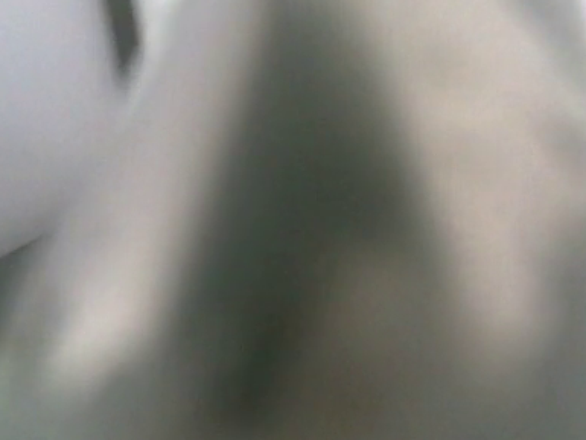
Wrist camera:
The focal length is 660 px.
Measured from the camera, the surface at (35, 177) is 32 in away.
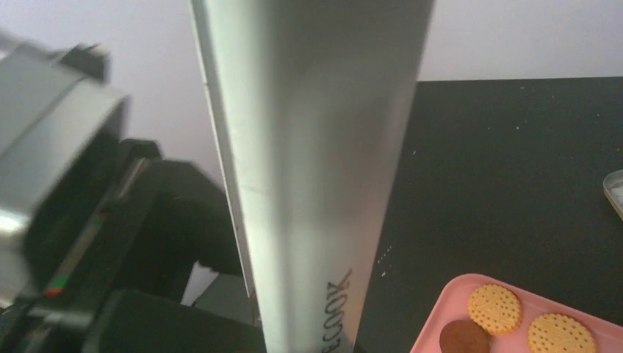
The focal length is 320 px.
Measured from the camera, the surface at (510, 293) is 12 in away.
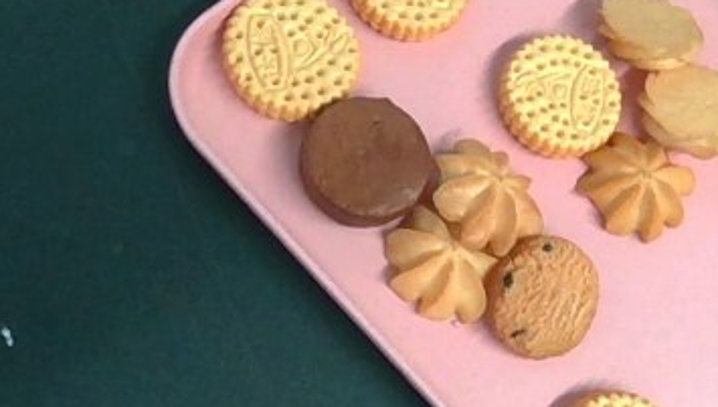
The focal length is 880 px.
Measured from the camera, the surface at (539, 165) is 13 in away.
